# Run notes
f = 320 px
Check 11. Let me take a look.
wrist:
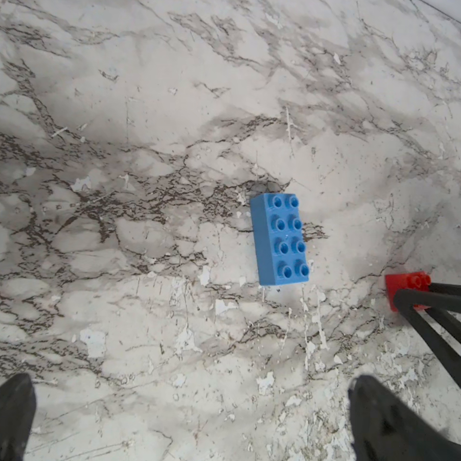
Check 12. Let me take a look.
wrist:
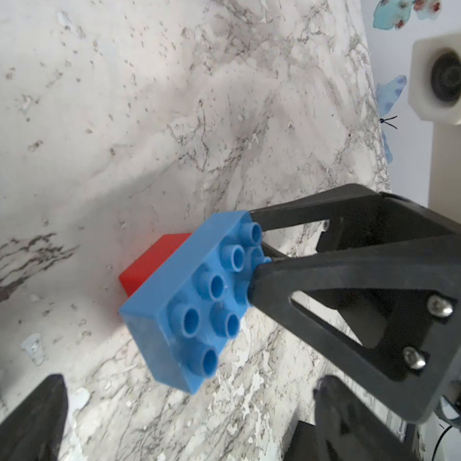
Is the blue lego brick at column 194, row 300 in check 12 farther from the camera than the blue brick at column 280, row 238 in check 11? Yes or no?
no
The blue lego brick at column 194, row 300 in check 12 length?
about 2.4 inches
